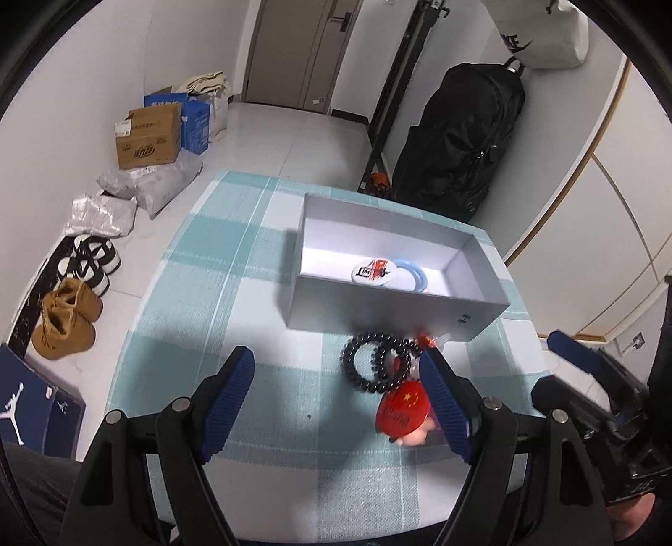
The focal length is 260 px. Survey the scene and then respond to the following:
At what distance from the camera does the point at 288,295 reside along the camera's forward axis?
215 mm

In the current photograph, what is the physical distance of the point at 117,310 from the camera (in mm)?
538

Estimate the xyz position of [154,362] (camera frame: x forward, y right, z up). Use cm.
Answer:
(14.4, -12.8, -5.3)

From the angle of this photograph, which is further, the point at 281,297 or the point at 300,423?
the point at 281,297

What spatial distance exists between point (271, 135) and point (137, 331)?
1652 millimetres

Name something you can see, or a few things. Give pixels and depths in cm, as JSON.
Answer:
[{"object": "white badge", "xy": [372, 269], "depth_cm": 24.1}, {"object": "desk", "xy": [219, 303], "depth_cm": 19.0}]

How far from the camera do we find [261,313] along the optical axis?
0.646 ft

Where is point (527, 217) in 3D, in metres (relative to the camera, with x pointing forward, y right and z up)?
(0.378, 0.364, 0.130)

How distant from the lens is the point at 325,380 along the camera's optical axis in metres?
0.18

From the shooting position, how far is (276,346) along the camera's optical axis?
0.18 m

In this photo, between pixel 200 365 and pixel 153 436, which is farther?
pixel 200 365

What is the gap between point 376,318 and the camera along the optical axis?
0.19 m

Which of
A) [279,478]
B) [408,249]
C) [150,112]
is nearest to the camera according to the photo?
[279,478]

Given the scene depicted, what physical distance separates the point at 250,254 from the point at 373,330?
130mm

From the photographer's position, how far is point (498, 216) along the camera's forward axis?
463 mm

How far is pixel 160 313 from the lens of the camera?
6.60 inches

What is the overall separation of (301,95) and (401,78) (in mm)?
1618

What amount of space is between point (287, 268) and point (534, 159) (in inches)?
19.81
